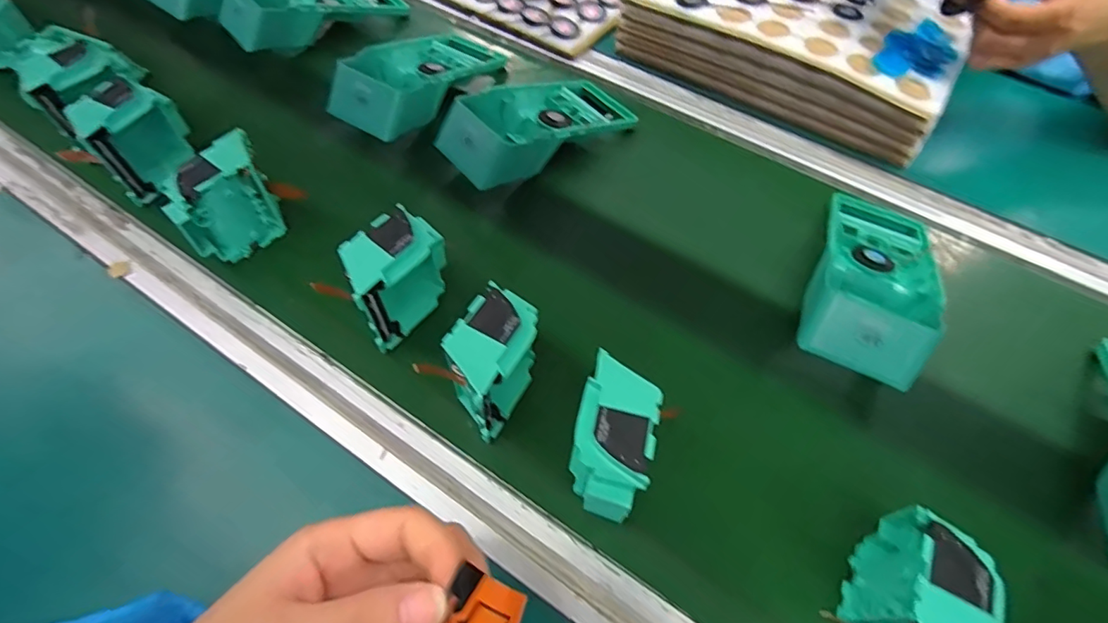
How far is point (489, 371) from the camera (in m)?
0.319
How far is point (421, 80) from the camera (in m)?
0.501
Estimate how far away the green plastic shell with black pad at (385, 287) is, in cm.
37.8
